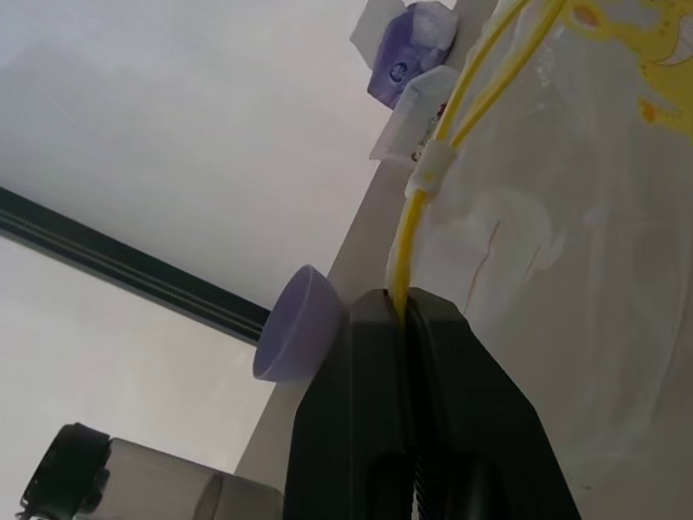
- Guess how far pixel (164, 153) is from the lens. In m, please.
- 0.810m.
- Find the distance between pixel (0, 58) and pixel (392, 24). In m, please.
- 0.598m.
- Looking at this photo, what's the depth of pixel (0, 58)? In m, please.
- 0.726m.
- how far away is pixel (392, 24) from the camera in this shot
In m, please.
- 0.720m.
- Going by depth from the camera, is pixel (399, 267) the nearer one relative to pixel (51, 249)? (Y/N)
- Y.
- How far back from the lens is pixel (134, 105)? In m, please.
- 0.785m.
